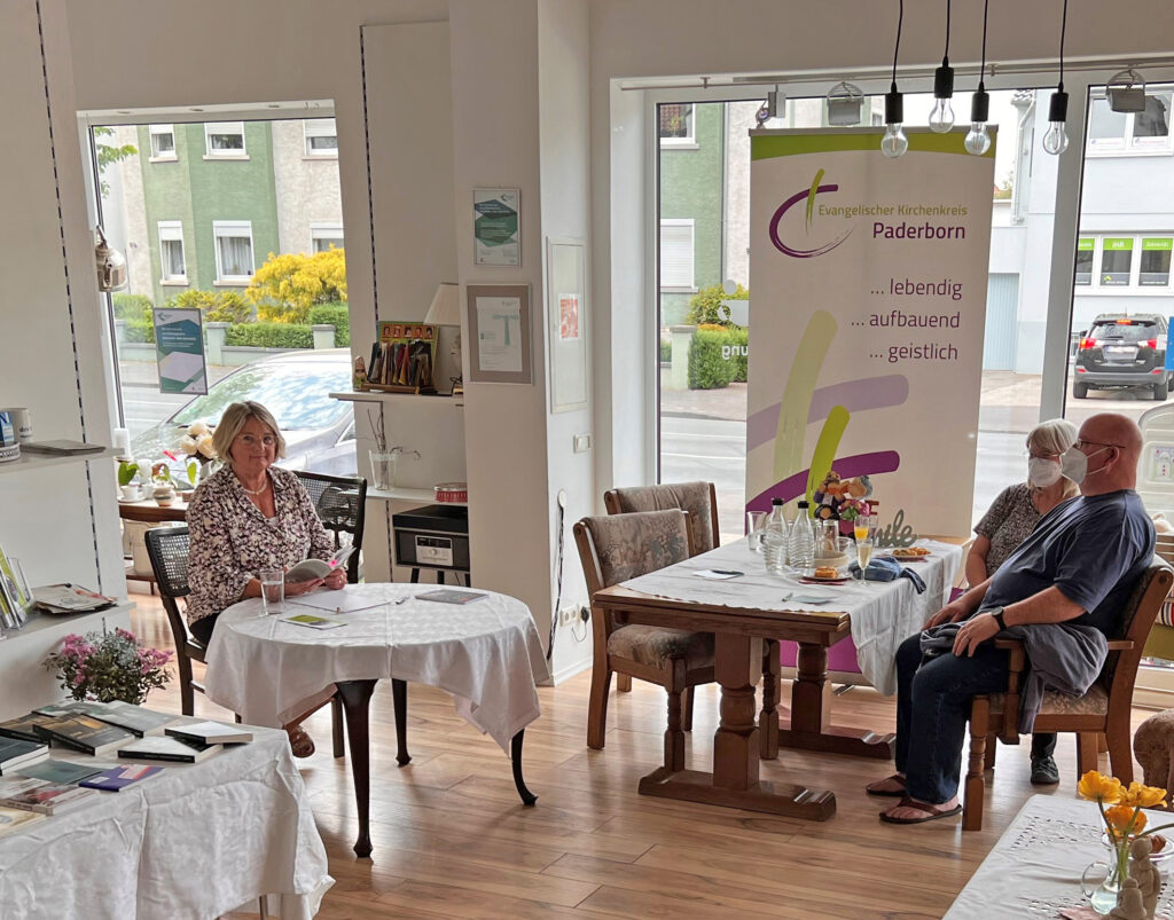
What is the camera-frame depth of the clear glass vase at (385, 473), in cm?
588.7
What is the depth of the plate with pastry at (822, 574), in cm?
418.0
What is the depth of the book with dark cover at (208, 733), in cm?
270.5
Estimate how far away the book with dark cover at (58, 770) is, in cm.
251.6
